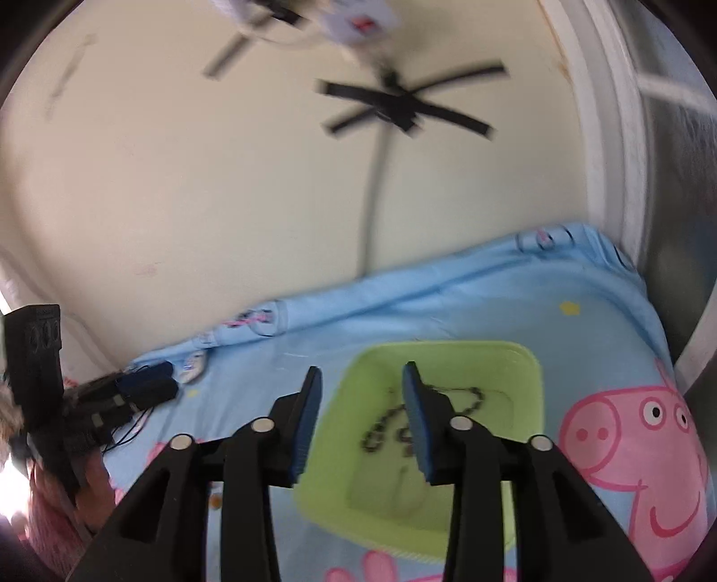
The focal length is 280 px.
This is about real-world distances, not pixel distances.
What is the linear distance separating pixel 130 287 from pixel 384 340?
530 mm

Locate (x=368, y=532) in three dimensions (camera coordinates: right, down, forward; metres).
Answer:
(0.006, 0.148, 0.133)

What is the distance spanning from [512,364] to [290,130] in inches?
12.84

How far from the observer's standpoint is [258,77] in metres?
0.220

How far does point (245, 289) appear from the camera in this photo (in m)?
0.419

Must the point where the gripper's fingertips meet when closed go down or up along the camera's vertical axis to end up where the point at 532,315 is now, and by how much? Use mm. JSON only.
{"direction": "up", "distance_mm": 24}

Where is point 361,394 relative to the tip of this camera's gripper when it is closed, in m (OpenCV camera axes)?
(0.001, 0.048, 0.120)

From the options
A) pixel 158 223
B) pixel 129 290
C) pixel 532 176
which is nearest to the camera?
pixel 532 176

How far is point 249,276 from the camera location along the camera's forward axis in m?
0.403

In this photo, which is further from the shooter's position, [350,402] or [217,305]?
[217,305]

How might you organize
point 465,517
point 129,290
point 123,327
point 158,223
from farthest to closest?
point 123,327 → point 129,290 → point 158,223 → point 465,517

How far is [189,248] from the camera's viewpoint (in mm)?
373

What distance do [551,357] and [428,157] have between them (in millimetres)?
250

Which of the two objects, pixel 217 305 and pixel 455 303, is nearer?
pixel 455 303

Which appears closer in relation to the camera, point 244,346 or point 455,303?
point 455,303

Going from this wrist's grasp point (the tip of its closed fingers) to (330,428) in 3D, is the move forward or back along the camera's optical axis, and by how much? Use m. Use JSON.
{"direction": "forward", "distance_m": 0.090}

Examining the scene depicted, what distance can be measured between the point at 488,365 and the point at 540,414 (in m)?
0.065

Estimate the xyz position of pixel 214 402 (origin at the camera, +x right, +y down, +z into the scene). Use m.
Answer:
(-0.226, 0.154, 0.369)

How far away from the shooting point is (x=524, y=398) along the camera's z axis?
0.540 ft

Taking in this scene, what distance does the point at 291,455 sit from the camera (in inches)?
2.73

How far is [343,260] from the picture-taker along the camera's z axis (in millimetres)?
375

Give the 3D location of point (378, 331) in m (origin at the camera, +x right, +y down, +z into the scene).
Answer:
(0.024, 0.035, 0.345)

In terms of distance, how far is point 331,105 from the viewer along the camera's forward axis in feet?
0.807

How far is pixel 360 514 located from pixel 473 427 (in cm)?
17.3

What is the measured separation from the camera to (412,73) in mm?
214

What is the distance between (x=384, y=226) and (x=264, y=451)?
31.1cm

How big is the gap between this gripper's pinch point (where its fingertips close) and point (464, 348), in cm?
11.8
